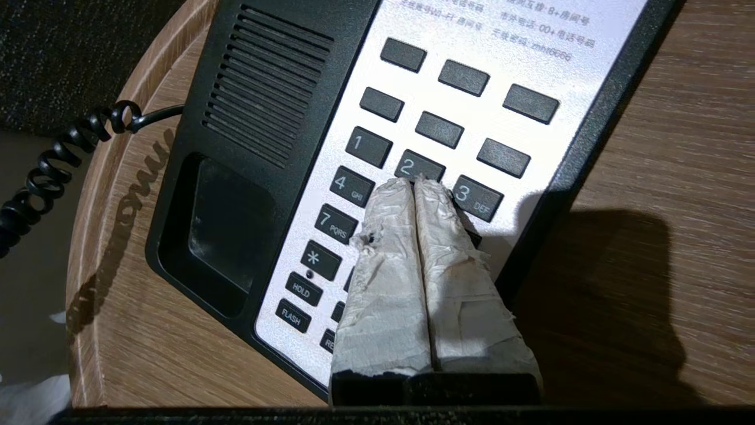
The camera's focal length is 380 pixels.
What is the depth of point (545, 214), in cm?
11.3
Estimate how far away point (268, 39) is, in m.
0.148
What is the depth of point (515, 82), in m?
0.115
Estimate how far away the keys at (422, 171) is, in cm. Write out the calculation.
Actual size ≈ 1.5 cm
Opposite edges: (400, 162), (440, 180)
Size in the image = √((440 − 400)² + (180 − 162)²) = 44 px
Distance = focal length × actual size / size in the image = 380 × 1.5 / 44 = 13.0 cm
